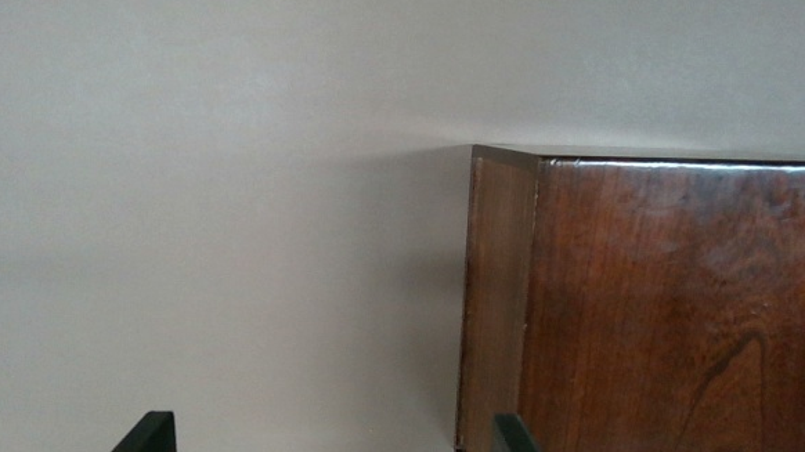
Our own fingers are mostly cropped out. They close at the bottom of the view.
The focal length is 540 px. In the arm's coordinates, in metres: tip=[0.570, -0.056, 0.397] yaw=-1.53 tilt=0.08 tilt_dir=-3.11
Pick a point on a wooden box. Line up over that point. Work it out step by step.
Wooden box: at (667, 344)
Where the gripper would land: (357, 234)
Gap right in the picture ≈ 0.214 m
Gap up in the picture ≈ -0.047 m
Picture right, in the arm's axes = (cos(yaw), sin(yaw)) = (cos(-1.53), sin(-1.53)) = (0.041, -0.999)
Picture up, in the arm's axes = (-sin(yaw), cos(yaw)) = (0.999, 0.041)
Move = gap right * picture right + gap up * picture up = 0.214 * (0.041, -0.999) + (-0.047) * (0.999, 0.041) = (-0.038, -0.216) m
Goal = tip + move = (0.570, -0.056) + (-0.038, -0.216) = (0.532, -0.272) m
Distance to move = sqrt((-0.038)^2 + (-0.216)^2) = 0.219 m
Lined up before moving (within 0.02 m)? 0.219 >= 0.02, so no
